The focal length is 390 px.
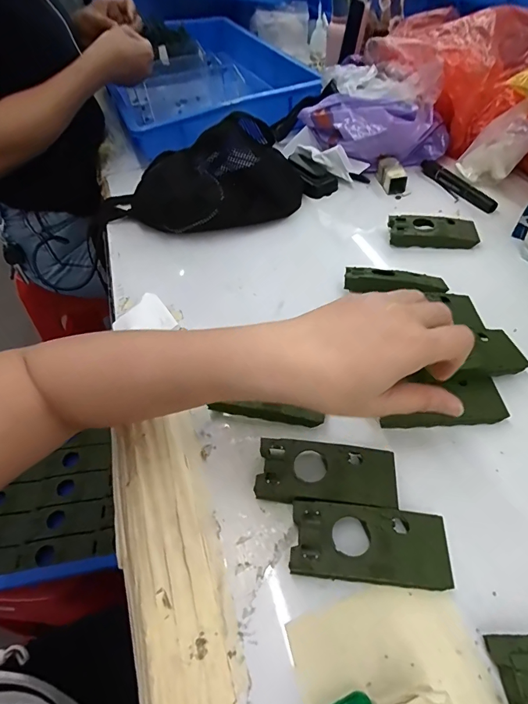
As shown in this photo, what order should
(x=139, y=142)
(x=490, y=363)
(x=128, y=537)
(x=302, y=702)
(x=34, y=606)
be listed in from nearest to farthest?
1. (x=302, y=702)
2. (x=128, y=537)
3. (x=490, y=363)
4. (x=34, y=606)
5. (x=139, y=142)

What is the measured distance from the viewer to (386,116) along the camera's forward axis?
21.30 inches

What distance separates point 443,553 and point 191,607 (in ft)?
0.569

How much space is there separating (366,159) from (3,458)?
584 mm

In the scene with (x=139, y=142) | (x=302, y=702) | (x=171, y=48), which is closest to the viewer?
(x=302, y=702)

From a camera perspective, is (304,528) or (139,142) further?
(139,142)

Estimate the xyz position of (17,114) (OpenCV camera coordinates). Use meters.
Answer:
(-0.348, -0.334, 0.555)

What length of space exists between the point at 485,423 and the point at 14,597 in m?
0.628

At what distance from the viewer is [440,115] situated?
0.597m

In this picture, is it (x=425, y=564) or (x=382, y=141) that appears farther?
(x=382, y=141)

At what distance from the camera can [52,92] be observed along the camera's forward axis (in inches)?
22.35

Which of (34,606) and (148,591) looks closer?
(148,591)

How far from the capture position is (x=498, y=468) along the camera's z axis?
1.011 ft

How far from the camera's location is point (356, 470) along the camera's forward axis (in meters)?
0.304

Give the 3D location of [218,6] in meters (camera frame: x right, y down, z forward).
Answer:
(-0.123, -0.941, 1.073)

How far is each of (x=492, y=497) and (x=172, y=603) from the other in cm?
24.2

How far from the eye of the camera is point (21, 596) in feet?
1.755

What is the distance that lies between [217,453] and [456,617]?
0.202m

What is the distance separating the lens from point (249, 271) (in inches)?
20.81

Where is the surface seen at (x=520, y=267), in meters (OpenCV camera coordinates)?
(0.297, -0.098, 0.457)

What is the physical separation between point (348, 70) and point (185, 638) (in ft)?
2.246

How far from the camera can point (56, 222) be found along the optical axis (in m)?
0.751

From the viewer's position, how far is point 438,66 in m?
0.553
